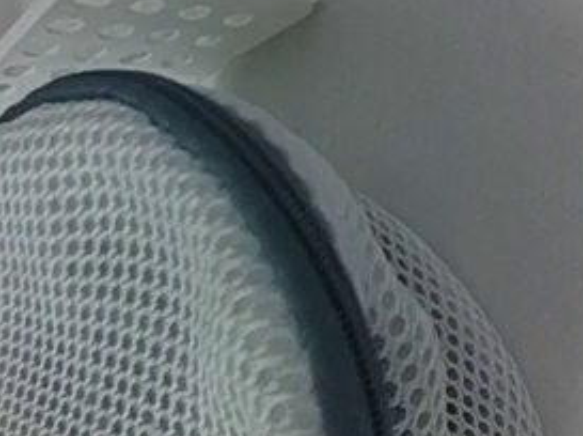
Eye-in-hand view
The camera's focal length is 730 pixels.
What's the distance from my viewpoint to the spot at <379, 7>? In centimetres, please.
Approximately 19.2 cm

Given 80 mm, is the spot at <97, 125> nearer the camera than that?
No

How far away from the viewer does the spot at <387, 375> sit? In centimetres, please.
Approximately 8.3 cm

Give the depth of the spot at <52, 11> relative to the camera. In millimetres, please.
Approximately 165 mm

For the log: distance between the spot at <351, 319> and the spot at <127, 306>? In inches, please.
Approximately 1.7 in

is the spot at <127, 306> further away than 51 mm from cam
Yes

